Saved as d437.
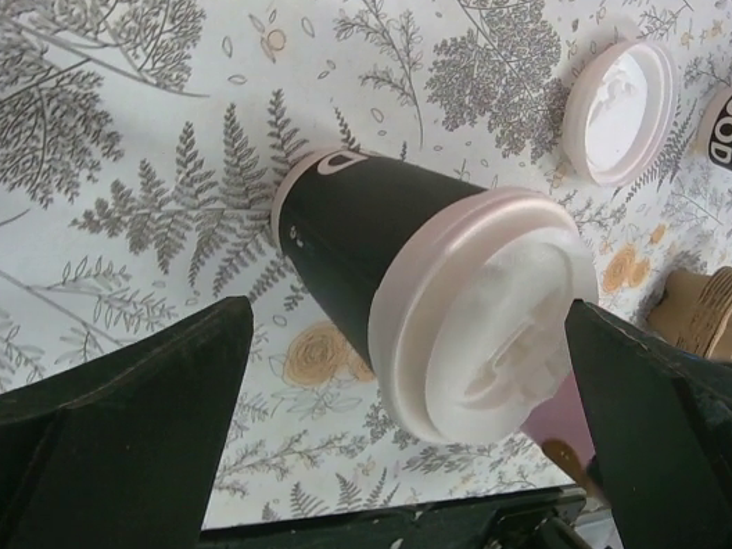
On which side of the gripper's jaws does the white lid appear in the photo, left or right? Right.
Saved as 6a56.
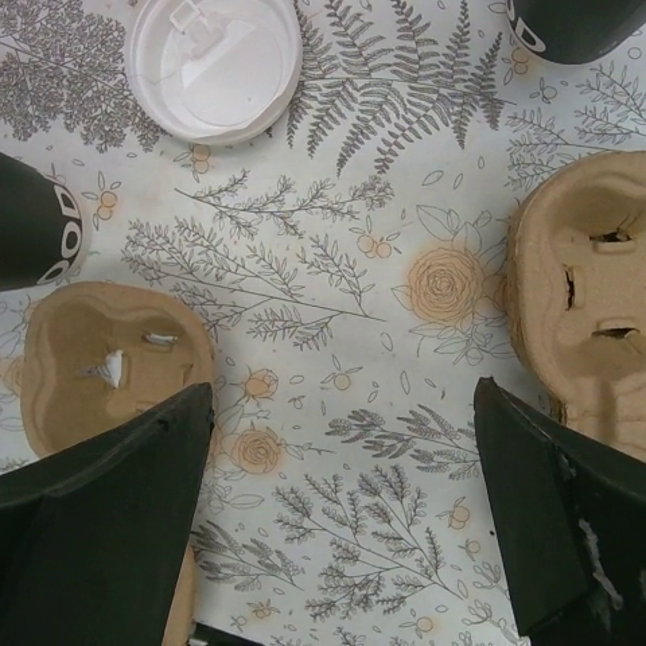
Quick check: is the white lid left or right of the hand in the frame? Left.
